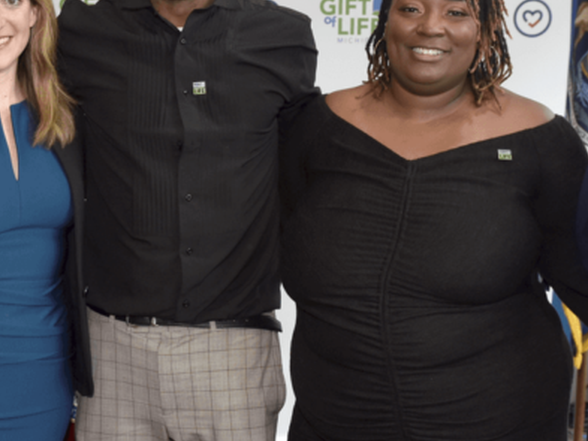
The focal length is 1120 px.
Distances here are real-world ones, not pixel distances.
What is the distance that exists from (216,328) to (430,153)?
51 centimetres

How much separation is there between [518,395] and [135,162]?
834 millimetres

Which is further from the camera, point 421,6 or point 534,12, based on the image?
point 534,12

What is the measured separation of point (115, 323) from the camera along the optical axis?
217cm

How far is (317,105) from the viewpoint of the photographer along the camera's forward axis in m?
2.23

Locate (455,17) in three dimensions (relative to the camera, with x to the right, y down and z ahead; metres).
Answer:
(0.28, -0.36, 2.09)

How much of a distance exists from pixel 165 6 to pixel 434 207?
66 centimetres

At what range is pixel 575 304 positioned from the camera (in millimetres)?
2172

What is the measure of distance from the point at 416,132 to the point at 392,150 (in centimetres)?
6

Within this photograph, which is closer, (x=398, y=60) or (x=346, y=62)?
(x=398, y=60)

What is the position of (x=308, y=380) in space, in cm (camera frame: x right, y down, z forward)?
(3, 31, 217)

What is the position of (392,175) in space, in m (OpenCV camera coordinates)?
(0.17, -0.08, 2.07)

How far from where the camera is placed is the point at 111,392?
7.10 ft

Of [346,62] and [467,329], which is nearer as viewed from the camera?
[467,329]

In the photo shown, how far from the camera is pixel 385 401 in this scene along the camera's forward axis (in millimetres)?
2083

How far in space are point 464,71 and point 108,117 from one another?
666 millimetres

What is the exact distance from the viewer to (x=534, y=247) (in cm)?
211

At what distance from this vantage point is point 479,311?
2075mm

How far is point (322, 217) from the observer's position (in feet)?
6.95

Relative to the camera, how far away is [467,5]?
2.09m

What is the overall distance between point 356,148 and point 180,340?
0.49 m
